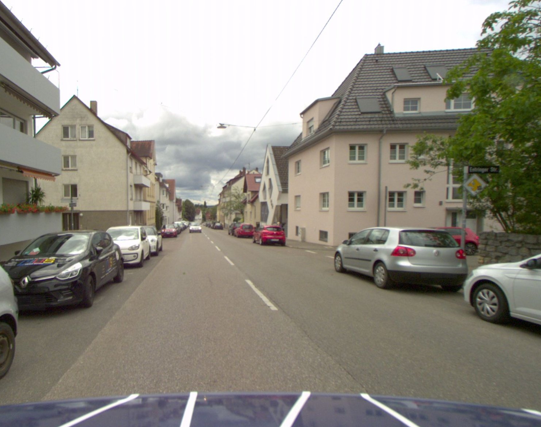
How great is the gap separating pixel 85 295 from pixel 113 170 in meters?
25.6

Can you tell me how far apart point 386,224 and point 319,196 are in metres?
4.58

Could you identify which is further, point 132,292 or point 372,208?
point 372,208

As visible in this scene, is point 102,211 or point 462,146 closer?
point 462,146

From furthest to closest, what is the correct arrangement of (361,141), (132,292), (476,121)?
(361,141), (476,121), (132,292)

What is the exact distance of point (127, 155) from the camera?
1107 inches

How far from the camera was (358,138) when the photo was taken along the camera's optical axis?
2220 centimetres

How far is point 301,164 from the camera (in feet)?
94.0

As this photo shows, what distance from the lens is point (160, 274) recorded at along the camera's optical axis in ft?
33.3

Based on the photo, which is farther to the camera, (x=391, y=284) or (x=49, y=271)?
(x=391, y=284)

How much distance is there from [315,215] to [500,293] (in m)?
19.5

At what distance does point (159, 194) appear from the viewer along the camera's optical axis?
193ft

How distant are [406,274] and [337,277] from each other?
2999 mm

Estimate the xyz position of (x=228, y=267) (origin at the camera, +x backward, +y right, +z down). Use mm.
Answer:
(-11832, -1591, 1936)

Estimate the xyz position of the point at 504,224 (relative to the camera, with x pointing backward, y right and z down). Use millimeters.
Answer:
(-11511, 6494, 360)

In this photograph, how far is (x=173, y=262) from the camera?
43.4ft

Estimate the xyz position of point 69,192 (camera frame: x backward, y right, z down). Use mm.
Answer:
(-29049, -19568, -2082)

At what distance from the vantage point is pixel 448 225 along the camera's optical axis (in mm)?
23159

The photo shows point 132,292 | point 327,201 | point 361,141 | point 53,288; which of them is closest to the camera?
point 53,288

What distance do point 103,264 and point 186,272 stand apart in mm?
4011

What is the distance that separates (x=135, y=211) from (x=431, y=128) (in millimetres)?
25147

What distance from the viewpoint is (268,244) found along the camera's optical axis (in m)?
25.9

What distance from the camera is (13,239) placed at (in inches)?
374
